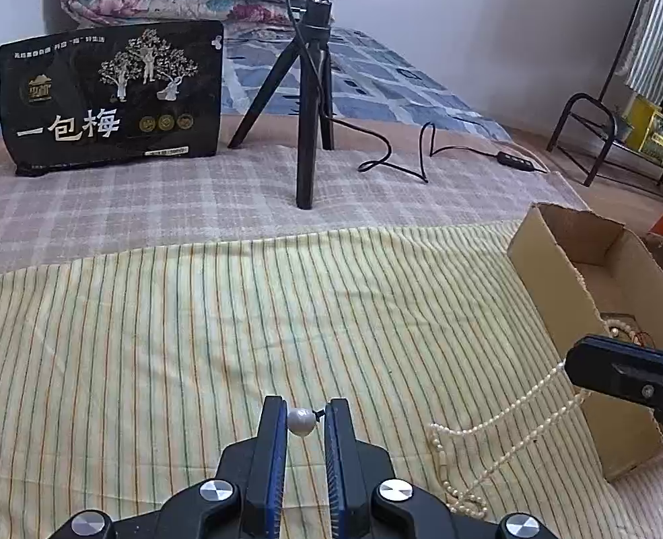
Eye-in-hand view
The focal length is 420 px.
(1) Is the spot at 71,88 set back farther from the camera than the spot at 552,163? (yes/no)
Solution: no
(2) Is the spot at 485,527 set back farther from the camera than the spot at 456,220? (yes/no)
Solution: no
(3) Is the spot at 641,473 set back farther from the camera than the spot at 498,38? (yes/no)
Solution: no
